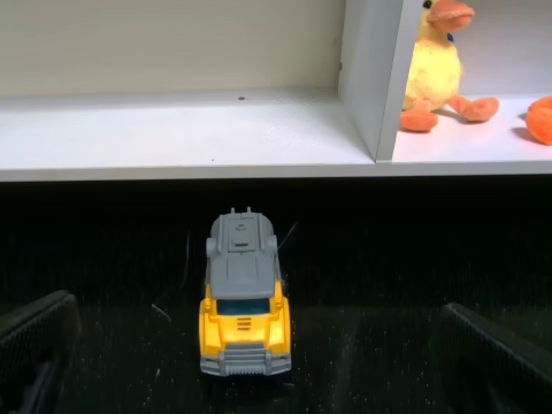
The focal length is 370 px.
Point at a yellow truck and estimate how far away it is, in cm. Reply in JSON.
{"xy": [243, 308], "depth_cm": 22.9}
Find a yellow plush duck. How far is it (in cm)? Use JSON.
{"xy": [435, 75], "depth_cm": 32.8}
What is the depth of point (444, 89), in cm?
33.1
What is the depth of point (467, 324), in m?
0.084
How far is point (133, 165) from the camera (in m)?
0.303
